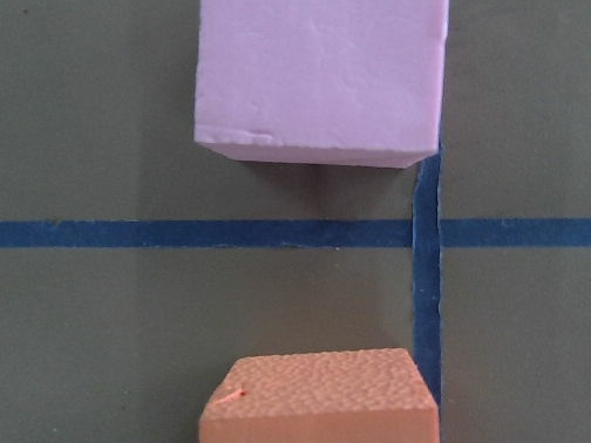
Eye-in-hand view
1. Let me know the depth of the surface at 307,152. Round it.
0.14 meters.
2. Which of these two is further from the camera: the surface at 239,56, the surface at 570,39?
The surface at 570,39.
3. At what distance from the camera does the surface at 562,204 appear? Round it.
0.18 meters.
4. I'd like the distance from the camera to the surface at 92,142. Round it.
0.19 meters.
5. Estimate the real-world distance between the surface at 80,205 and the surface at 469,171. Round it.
0.14 meters.
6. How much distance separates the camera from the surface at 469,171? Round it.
0.19 meters.
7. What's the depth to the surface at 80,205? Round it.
0.19 meters.
